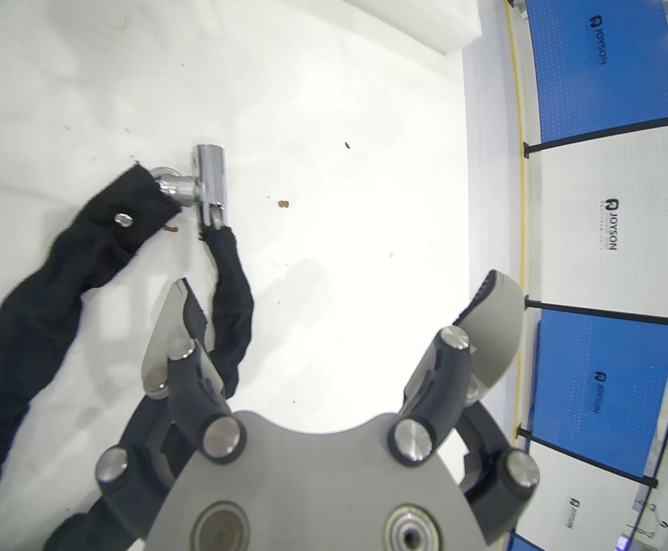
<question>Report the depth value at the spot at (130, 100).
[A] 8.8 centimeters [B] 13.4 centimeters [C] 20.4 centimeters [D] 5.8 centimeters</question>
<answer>[B] 13.4 centimeters</answer>
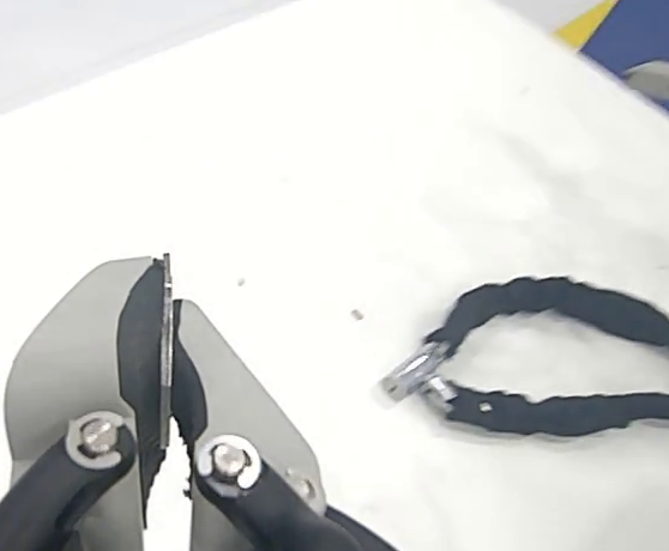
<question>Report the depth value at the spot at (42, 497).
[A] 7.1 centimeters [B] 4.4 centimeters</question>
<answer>[A] 7.1 centimeters</answer>
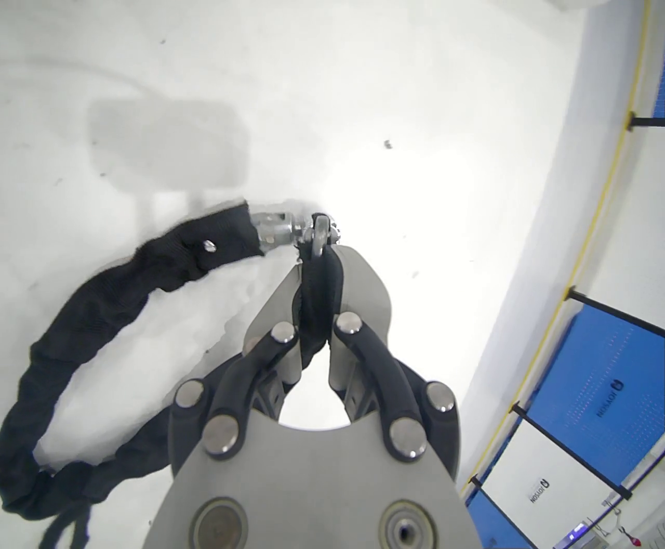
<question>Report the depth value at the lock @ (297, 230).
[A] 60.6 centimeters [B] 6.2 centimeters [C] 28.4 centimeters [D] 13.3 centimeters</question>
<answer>[D] 13.3 centimeters</answer>
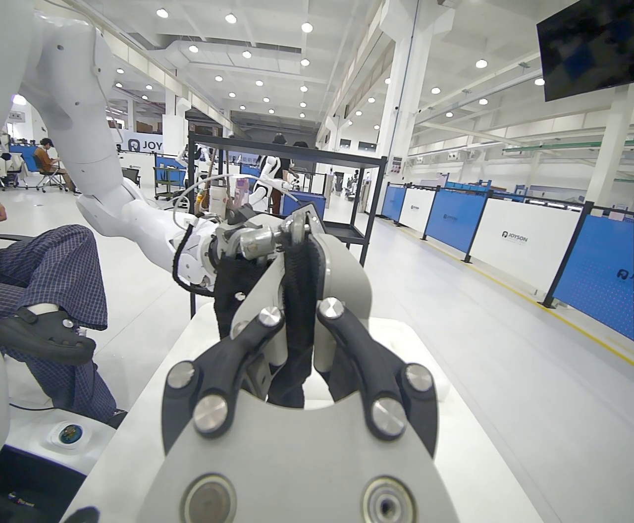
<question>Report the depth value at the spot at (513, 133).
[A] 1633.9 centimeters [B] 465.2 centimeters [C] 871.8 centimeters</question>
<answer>[B] 465.2 centimeters</answer>
